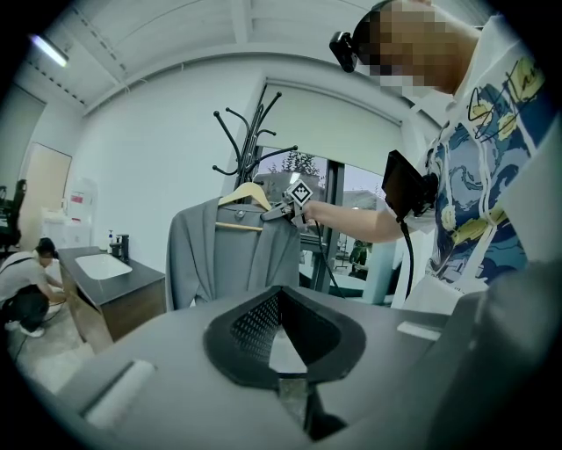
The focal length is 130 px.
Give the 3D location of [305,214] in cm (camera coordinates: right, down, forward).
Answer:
(8.7, -3.1, 48.5)

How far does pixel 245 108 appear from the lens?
0.73 m

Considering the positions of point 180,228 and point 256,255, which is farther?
point 256,255

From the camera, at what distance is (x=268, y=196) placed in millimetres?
1017

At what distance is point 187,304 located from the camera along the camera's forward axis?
1.077 feet

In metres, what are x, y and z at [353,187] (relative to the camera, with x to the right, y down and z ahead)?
(0.596, -0.295, 1.002)

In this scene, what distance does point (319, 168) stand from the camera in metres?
1.01

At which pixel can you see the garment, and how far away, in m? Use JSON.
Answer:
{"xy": [233, 260], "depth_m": 0.429}

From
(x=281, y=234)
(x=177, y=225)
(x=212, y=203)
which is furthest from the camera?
(x=281, y=234)

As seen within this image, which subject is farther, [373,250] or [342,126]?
[373,250]

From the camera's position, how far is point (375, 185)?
1.02m

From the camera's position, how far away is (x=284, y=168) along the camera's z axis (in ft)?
3.33

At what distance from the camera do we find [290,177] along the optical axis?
3.338 feet

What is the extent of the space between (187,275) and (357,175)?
128.4 cm

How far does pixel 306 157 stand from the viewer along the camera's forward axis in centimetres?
101.2

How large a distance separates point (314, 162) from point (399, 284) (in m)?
1.31

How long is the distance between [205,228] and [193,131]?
0.84 meters

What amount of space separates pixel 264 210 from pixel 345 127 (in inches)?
42.91
